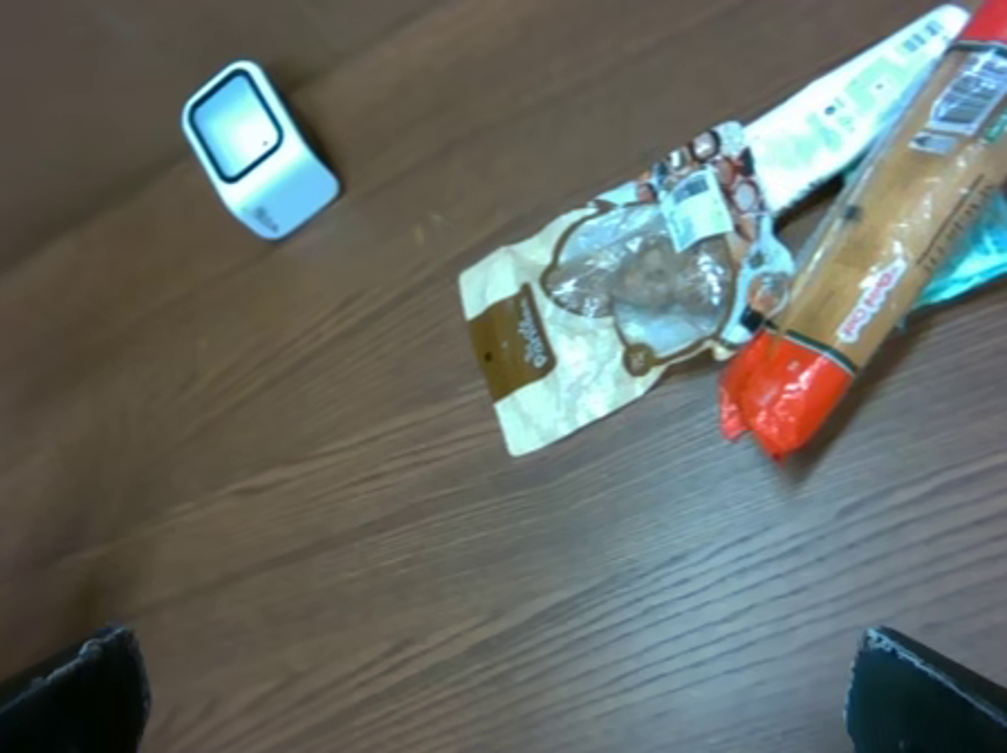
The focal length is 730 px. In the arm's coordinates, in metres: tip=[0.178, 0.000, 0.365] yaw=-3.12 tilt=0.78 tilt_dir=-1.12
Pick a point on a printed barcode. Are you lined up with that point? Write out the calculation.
Printed barcode: at (985, 79)
Where the gripper would land if it went straight down: (741, 615)
Error right in the image ≈ 0.152 m
Error up in the image ≈ 0.273 m
Image right, in the arm's axes = (cos(yaw), sin(yaw)) = (cos(-3.12), sin(-3.12)) = (-1.000, -0.022)
Image up, in the arm's axes = (-sin(yaw), cos(yaw)) = (0.022, -1.000)
Move = error right · image right + error up · image up = 0.152 · (-1.000, -0.022) + 0.273 · (0.022, -1.000) = (-0.146, -0.276) m
Target = tip + move = (0.178, 0.000) + (-0.146, -0.276) = (0.032, -0.276) m
Length of the move = √((-0.146)² + (-0.276)²) = 0.312 m
Lined up (within 0.02 m)? 0.312 ≥ 0.02, so no
